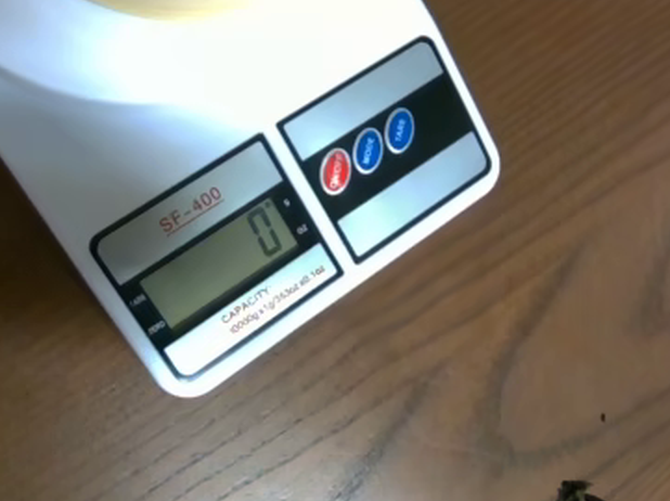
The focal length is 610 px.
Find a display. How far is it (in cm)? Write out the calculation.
Location: (253, 242)
Endpoints: (156, 307), (284, 222)
Apparent span = sqrt((284 - 156)**2 + (307 - 222)**2) = 154 px
Actual span ~ 5.1 cm
Depth = focal length * actual span / apparent span = 610 * 5.1 / 154 = 20.2 cm
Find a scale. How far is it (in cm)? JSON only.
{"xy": [245, 147], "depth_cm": 19.8}
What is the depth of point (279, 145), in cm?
20.1
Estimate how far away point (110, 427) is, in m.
0.206
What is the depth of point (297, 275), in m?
0.206
